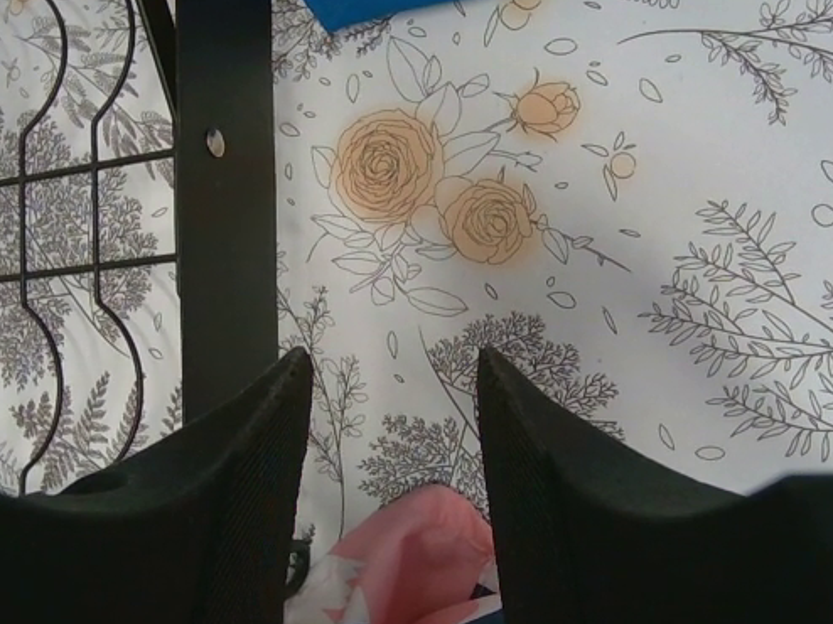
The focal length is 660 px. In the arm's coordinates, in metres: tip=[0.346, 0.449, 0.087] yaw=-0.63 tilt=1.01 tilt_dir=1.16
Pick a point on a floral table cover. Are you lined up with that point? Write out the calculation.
Floral table cover: pixel (702, 201)
Where the gripper would land if lowered straight down: (466, 355)
Offset right in the image ≈ 0.071 m
Offset up in the image ≈ 0.043 m
Image right, in the arm's axes = (cos(yaw), sin(yaw)) = (cos(-0.63), sin(-0.63)) = (0.808, -0.589)
Image up, in the arm's axes = (-sin(yaw), cos(yaw)) = (0.589, 0.808)
Move = offset right * image right + offset up * image up = 0.071 * (0.808, -0.589) + 0.043 * (0.589, 0.808) = (0.083, -0.007) m
Goal = tip + move = (0.346, 0.449) + (0.083, -0.007) = (0.429, 0.442) m
Length of the move = sqrt(0.083^2 + (-0.007)^2) = 0.083 m
Lined up (within 0.02 m)? 0.083 >= 0.02, so no
